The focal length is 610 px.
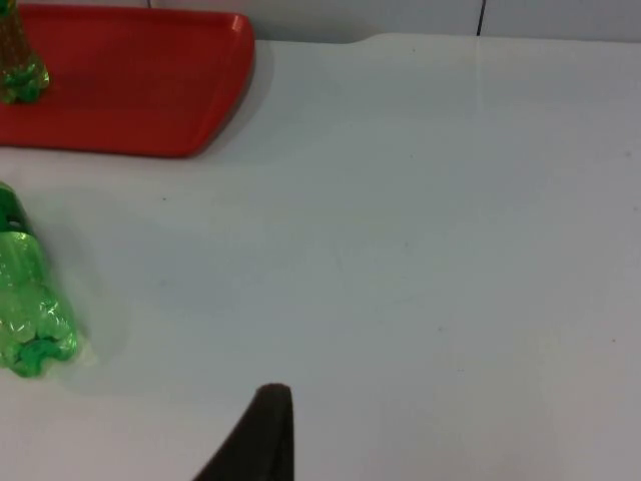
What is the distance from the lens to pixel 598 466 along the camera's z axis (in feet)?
1.286

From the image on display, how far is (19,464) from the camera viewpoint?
0.403m

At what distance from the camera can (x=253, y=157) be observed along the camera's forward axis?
0.596 meters

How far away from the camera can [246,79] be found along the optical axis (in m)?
0.680

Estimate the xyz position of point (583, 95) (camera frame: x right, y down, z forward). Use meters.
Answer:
(0.277, -0.170, 0.646)

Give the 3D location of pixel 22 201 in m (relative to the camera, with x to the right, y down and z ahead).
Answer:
(-0.271, -0.051, 0.563)

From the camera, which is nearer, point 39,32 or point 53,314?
point 53,314

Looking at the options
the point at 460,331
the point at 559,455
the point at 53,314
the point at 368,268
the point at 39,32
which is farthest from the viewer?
the point at 39,32

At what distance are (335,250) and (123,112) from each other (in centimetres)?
28.8

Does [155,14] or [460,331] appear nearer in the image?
[460,331]

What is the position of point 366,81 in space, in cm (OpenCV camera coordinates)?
(5.1, -19.4, 67.3)

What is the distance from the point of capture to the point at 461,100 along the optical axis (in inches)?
25.44

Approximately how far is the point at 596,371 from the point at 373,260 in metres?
0.185

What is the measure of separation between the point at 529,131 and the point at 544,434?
0.322 metres

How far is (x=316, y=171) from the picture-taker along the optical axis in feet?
1.906

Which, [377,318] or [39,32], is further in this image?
[39,32]

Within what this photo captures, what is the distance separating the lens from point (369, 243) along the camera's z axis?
521mm

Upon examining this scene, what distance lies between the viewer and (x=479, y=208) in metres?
0.544

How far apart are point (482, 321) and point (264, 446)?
1.311 feet

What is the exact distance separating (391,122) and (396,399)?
0.311 metres

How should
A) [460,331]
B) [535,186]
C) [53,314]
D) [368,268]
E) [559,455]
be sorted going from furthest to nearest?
[535,186]
[368,268]
[460,331]
[53,314]
[559,455]

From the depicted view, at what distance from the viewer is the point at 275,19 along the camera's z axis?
742 mm

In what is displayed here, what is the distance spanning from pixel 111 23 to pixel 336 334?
525 mm
